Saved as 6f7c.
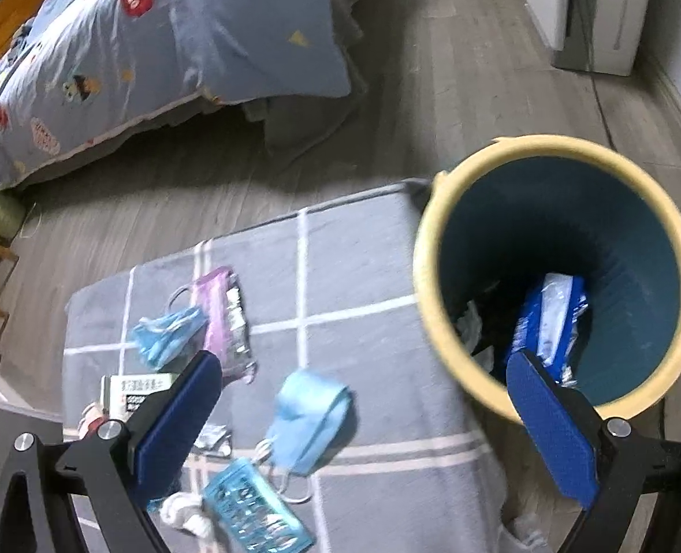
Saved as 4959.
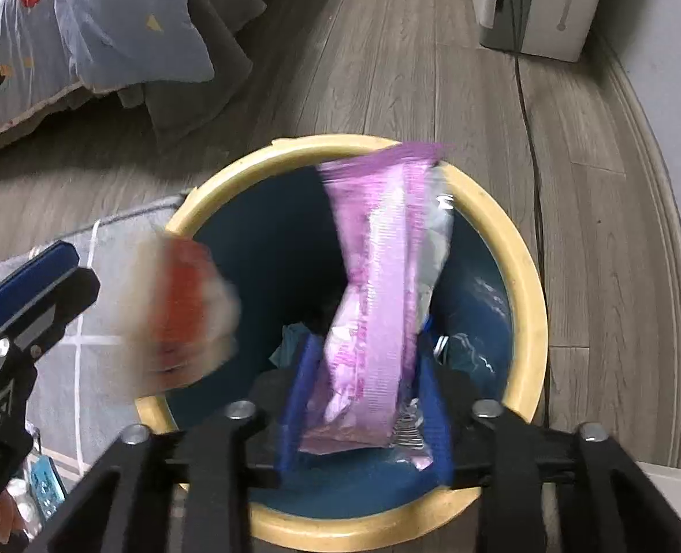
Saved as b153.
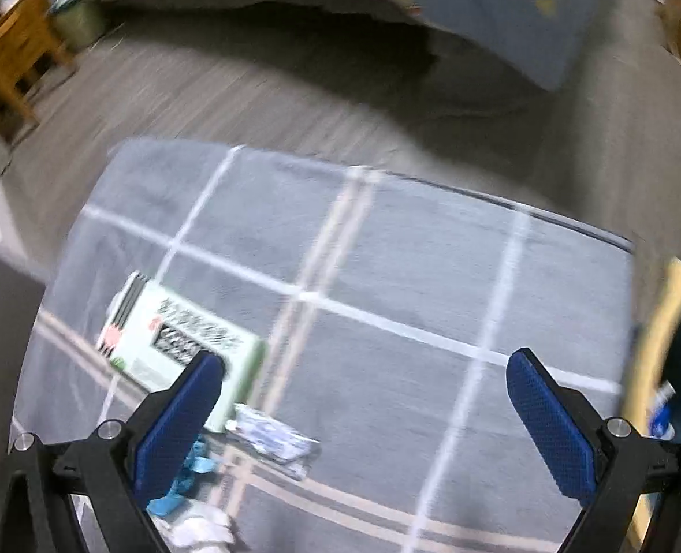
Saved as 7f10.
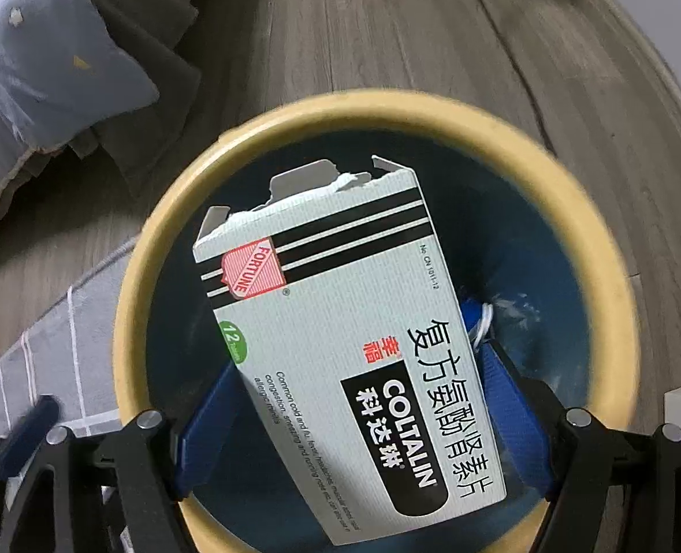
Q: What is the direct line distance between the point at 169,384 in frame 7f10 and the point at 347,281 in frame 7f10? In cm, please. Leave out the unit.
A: 15.4
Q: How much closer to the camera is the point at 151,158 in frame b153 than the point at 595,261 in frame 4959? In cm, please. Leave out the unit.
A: 11.0
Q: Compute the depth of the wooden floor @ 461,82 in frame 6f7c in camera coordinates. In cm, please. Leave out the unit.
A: 69.0
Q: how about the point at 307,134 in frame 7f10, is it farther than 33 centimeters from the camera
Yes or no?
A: no
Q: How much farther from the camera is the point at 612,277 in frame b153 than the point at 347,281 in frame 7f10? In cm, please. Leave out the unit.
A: 11.1
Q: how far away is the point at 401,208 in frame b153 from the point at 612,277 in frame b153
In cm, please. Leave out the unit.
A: 17.5
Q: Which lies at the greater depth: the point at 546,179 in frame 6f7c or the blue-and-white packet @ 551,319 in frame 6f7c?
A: blue-and-white packet @ 551,319 in frame 6f7c
